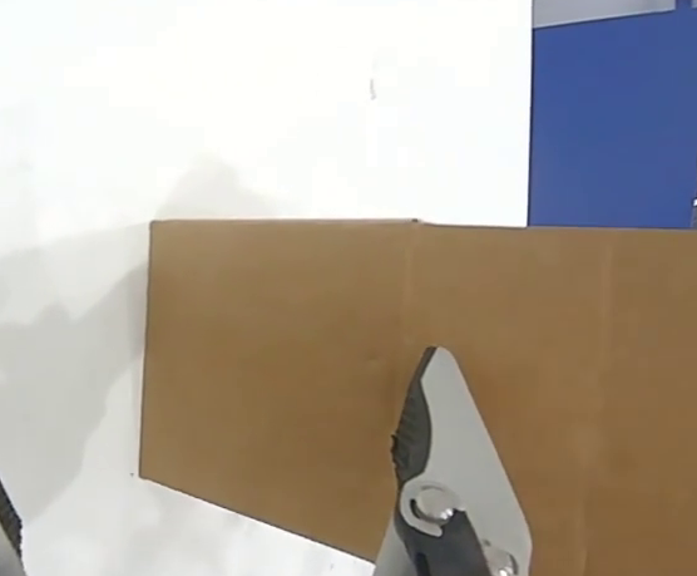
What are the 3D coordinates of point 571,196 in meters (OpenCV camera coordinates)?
(0.379, -0.154, 1.140)

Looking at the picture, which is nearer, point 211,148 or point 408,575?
point 408,575

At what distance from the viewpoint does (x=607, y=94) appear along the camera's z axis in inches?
41.93

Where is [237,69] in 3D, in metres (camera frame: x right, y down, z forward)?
(-0.037, -0.073, 0.206)

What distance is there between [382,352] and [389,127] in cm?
19.8

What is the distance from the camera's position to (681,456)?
0.12 metres

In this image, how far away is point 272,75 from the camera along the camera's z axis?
0.23 meters

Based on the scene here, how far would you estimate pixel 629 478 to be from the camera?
0.399ft

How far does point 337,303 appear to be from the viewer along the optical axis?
5.90 inches

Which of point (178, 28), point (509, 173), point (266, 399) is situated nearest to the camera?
point (266, 399)

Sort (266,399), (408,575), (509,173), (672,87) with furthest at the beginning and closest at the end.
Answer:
(672,87) > (509,173) > (266,399) > (408,575)

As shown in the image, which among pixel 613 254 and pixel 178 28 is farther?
pixel 178 28

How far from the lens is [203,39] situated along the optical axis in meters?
0.19

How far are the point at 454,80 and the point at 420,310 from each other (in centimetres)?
28.5

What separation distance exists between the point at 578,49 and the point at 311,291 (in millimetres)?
1052

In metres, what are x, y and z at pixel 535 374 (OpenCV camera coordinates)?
(0.038, 0.018, 0.129)

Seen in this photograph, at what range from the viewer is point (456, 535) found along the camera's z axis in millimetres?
82

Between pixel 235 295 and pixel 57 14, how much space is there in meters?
0.08

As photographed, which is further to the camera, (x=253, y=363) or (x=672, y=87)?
(x=672, y=87)

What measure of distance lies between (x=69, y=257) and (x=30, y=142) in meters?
0.03

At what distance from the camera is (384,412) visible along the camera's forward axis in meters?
0.14

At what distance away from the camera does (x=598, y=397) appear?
0.12 meters

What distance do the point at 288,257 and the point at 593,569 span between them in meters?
0.10
